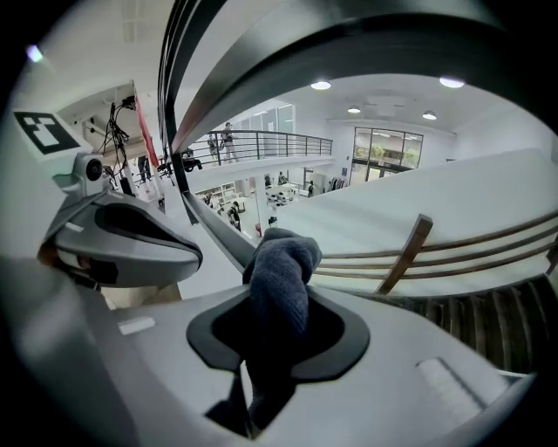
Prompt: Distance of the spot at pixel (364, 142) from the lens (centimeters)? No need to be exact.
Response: I'd estimate 550 centimeters.

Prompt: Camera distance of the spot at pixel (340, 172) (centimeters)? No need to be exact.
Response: Roughly 683 centimeters.

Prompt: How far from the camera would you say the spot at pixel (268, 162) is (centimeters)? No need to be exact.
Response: The depth is 373 centimeters.

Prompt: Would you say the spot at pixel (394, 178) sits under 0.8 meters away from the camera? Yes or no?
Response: no

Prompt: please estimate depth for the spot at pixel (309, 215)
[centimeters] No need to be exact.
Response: Somewhere near 196 centimeters.

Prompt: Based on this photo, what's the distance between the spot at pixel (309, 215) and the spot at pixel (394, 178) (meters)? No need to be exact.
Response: Approximately 1.20 meters.

